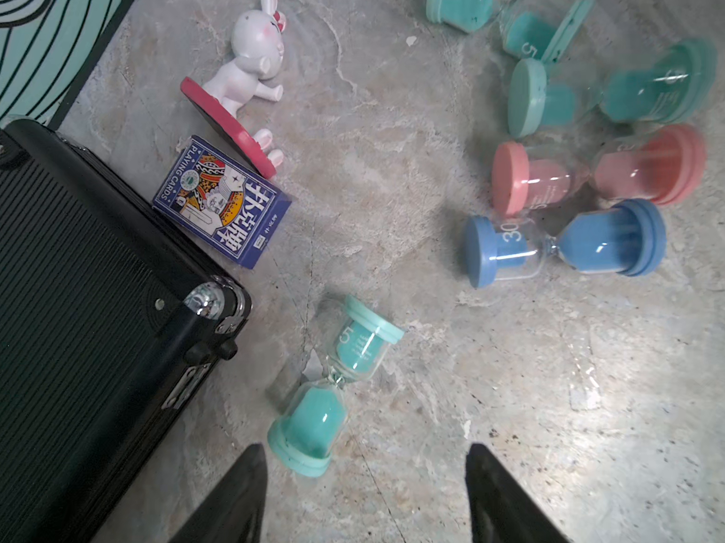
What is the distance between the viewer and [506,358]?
21.6cm

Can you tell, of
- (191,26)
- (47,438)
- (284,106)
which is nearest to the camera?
(47,438)

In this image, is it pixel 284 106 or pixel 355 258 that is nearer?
pixel 355 258

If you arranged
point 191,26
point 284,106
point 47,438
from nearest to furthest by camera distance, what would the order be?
point 47,438, point 284,106, point 191,26

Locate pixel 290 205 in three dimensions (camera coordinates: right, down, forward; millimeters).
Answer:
(-56, -48, 247)

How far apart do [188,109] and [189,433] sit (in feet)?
0.82

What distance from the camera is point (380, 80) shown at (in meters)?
0.25

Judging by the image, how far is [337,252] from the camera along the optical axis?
0.792 feet

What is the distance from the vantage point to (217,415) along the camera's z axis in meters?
0.24

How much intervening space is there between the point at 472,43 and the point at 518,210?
0.14 meters

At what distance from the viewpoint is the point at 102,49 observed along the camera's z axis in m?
0.31

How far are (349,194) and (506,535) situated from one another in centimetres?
21.3

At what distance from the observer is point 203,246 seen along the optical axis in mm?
247

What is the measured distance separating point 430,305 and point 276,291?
0.12 m

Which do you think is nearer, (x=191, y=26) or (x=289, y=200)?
(x=289, y=200)

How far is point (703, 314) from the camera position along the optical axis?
7.96 inches

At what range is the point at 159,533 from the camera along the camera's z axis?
23.5cm

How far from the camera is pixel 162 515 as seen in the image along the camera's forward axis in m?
0.24

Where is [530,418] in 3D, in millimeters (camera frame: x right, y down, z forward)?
(113, 92, 209)

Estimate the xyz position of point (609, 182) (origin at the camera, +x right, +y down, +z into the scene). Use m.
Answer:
(0.162, -0.055, 0.207)

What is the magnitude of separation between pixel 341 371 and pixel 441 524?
11.9 cm

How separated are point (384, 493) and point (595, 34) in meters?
0.35
